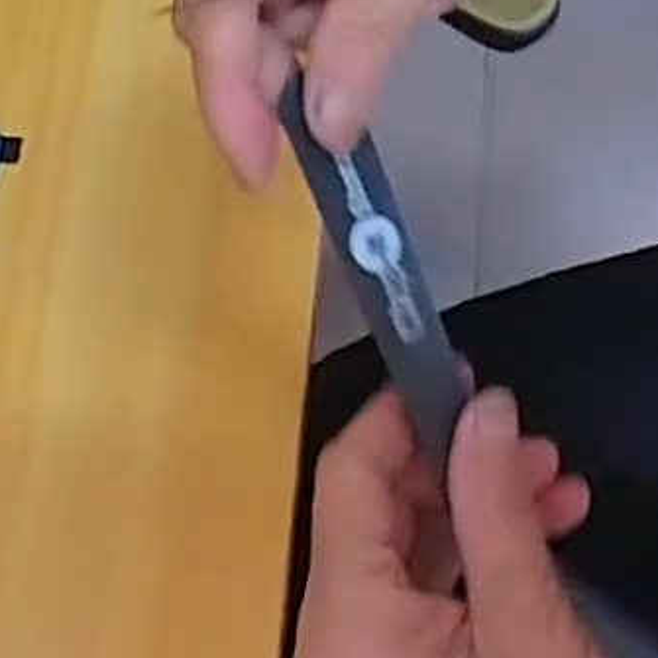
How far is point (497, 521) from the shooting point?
10.12 inches

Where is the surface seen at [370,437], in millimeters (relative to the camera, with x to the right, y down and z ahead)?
(10, 25, 275)

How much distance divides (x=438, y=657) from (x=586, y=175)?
73.9 cm

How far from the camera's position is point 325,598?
0.250 meters

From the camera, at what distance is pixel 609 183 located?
3.056 feet

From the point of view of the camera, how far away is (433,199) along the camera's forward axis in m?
0.910

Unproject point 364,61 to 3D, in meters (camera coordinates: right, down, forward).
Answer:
(0.008, -0.060, 0.249)

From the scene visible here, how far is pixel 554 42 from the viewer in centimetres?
92.5

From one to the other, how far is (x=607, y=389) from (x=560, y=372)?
0.023 m

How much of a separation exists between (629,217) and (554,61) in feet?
0.468

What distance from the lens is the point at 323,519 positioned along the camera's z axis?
260 mm

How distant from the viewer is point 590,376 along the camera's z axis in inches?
20.88

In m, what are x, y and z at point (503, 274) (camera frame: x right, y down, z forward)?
(0.139, -0.044, 0.902)

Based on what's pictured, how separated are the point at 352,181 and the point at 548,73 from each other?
0.706 m

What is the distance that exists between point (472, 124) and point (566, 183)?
92mm

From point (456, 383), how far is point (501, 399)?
1.6 cm

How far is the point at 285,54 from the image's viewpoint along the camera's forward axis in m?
0.265

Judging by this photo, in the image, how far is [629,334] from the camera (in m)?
0.529
